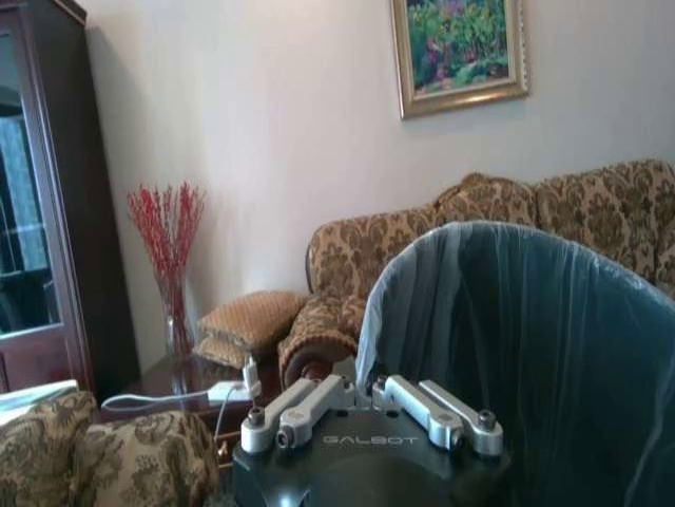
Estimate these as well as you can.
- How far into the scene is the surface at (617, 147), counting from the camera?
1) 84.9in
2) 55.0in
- 1
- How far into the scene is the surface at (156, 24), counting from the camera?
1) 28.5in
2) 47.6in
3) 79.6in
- 3
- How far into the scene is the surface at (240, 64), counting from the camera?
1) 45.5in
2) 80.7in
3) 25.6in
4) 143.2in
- 2
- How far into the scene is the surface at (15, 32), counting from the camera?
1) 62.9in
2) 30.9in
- 1
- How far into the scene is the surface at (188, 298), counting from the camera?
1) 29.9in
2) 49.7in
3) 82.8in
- 3
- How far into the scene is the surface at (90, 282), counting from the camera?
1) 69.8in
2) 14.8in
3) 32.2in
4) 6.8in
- 1
